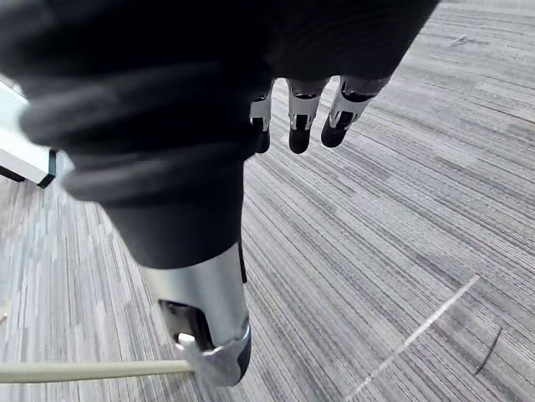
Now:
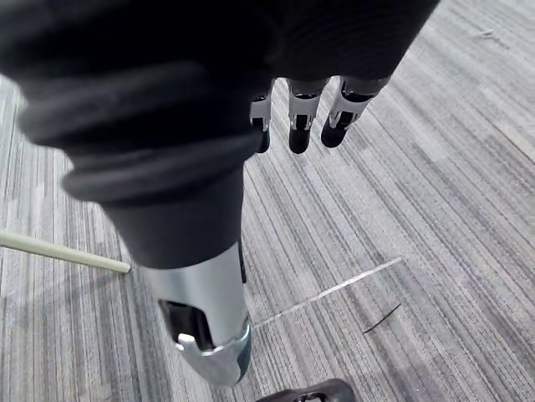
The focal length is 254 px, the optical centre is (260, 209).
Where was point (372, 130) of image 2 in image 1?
[388, 158]
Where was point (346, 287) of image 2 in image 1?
[432, 326]
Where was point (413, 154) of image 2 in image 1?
[440, 167]
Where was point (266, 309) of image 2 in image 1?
[352, 375]
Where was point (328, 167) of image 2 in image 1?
[359, 205]
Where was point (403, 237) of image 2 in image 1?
[470, 252]
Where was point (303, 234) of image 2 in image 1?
[360, 280]
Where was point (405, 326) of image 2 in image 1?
[518, 352]
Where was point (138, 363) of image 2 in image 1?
out of view
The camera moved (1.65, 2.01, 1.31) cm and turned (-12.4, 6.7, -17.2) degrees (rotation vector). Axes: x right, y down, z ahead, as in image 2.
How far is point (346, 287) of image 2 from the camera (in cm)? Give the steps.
In image 1: (432, 326)
Lens distortion: small
Without the rotation = (432, 326) rotated by (12.4, -6.7, 17.2) degrees = (352, 295)
Shift in y = 295 - 287 = 8 px, too small to triangulate
Depth: about 51.1 cm
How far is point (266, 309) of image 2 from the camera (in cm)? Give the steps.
In image 1: (352, 375)
Lens distortion: small
Without the rotation = (352, 375) rotated by (12.4, -6.7, 17.2) degrees = (274, 316)
Shift in x = 274 - 266 = 8 px, too small to triangulate
Depth: about 52.8 cm
